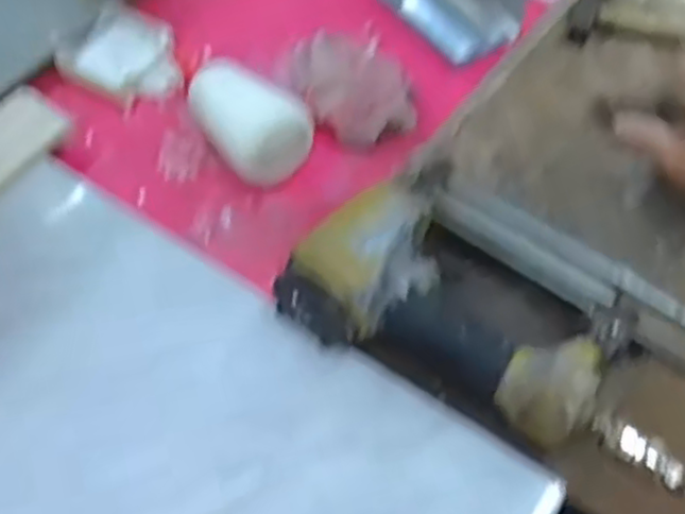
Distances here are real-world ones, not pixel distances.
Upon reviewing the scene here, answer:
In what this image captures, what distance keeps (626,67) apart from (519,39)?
8.9 centimetres

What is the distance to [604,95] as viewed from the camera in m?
0.609

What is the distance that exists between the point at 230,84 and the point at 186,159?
0.249 ft

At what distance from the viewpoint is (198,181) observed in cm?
58.2

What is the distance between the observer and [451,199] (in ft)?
1.689

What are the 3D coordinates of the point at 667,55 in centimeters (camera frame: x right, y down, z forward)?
(26.3, -16.3, 61.7)

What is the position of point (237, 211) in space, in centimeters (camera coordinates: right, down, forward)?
(-7.8, -3.3, 56.1)

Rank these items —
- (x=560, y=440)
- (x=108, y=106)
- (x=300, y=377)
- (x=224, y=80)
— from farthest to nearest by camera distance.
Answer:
(x=108, y=106) > (x=224, y=80) > (x=300, y=377) > (x=560, y=440)

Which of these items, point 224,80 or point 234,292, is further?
point 224,80

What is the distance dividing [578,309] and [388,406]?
134mm

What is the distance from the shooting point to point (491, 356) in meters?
0.458

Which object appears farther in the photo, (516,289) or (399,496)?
(516,289)

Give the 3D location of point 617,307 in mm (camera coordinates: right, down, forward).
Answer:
(172, 32, 476)

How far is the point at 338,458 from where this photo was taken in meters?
0.447

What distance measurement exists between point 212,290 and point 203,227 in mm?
75

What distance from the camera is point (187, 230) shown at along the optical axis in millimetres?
550

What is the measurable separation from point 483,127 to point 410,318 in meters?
0.205

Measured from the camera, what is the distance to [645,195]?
1.805ft

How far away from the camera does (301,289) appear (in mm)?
459

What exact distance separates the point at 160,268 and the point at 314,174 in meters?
0.139

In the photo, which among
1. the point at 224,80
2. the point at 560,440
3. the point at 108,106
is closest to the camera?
the point at 560,440

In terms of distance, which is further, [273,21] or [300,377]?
[273,21]

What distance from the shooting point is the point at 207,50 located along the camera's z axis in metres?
0.644
